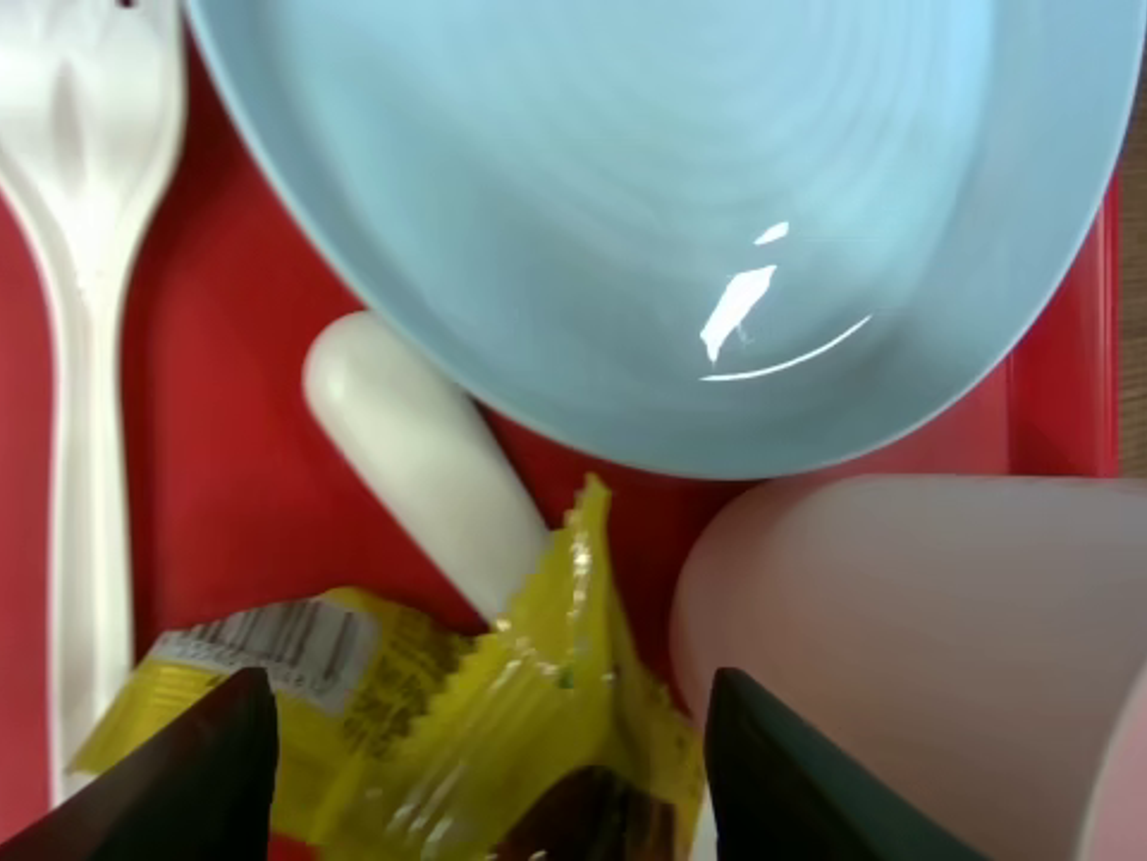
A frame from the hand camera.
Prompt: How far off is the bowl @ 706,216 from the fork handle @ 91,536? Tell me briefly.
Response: Somewhere around 118 mm.

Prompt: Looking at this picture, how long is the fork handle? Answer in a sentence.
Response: I make the fork handle about 60 mm.

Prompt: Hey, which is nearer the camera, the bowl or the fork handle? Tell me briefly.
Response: the fork handle

